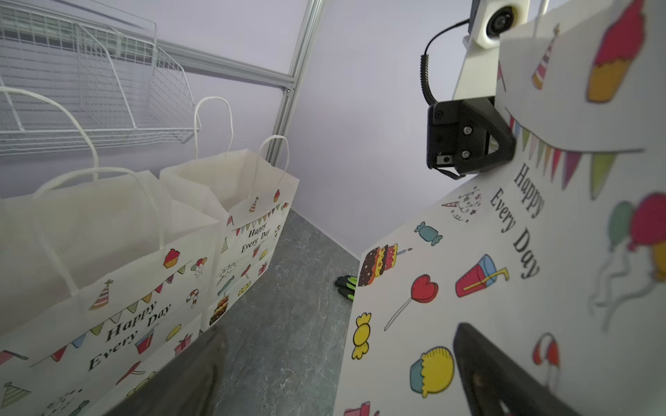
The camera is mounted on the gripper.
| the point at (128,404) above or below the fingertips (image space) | below |
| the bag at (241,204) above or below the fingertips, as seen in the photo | above |
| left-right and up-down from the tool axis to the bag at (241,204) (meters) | 0.153 to the left and 0.082 down |
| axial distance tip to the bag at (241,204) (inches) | 10.9 |
